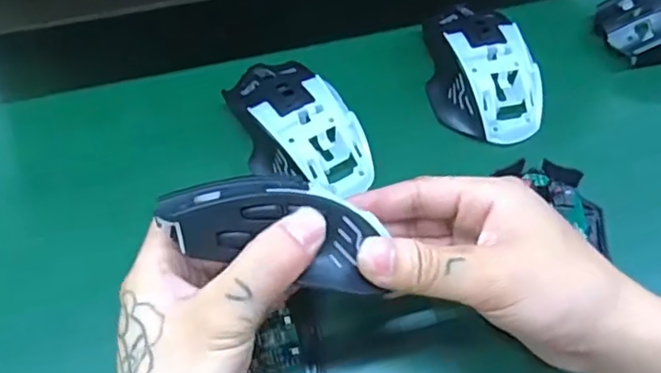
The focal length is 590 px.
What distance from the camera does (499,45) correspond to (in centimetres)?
39.0

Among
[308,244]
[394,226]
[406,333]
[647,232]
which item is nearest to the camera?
[308,244]

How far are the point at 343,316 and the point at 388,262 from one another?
10.8 centimetres

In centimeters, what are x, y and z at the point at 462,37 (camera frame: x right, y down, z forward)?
(8.7, -9.9, 39.2)

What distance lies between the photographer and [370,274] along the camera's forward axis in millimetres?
237

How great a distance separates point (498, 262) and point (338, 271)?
0.214ft

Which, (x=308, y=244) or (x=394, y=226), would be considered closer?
(x=308, y=244)

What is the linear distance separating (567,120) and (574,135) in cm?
1.3

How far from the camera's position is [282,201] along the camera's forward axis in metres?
0.239

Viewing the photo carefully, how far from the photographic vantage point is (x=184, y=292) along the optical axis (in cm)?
24.3

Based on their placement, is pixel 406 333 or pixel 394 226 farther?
pixel 406 333

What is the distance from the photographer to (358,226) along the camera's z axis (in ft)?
0.814

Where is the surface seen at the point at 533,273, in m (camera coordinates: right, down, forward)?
(0.082, 0.035, 0.238)

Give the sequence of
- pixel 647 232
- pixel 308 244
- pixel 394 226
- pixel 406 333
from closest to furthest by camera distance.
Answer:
pixel 308 244, pixel 394 226, pixel 406 333, pixel 647 232

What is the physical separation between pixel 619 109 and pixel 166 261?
331 millimetres

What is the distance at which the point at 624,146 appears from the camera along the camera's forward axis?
1.319 ft

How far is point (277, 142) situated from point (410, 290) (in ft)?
0.478

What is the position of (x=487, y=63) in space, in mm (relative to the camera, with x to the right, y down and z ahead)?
(103, -80, 385)

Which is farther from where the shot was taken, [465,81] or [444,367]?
[465,81]

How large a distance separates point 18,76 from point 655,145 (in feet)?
1.622

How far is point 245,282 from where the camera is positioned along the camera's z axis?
0.719 feet

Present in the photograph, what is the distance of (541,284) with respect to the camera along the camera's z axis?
236mm

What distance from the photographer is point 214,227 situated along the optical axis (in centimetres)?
23.6
